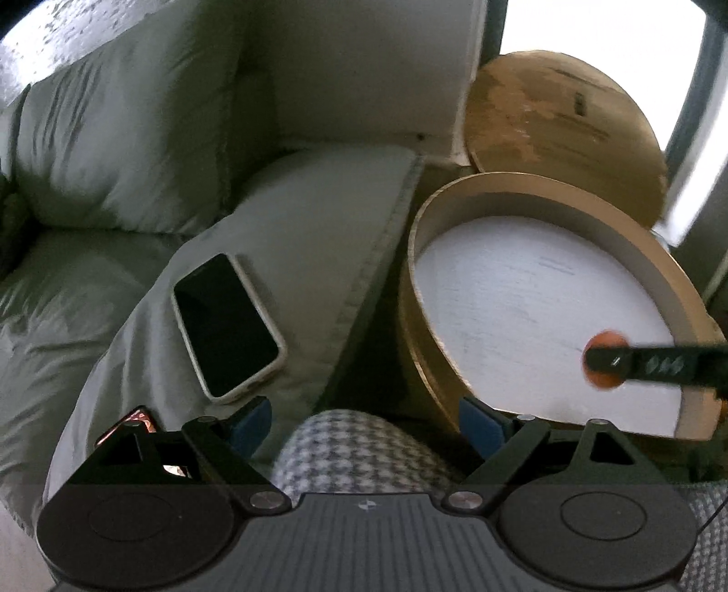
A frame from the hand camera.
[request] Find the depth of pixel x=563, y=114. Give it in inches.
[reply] approx. 15.2in
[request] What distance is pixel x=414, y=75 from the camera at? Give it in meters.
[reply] approx. 0.443m
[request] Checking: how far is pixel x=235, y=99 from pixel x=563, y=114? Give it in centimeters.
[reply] approx. 51.9cm
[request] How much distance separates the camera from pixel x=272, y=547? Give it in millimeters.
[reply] approx. 44mm
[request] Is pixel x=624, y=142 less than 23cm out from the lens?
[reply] no
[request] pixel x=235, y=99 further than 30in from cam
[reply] no
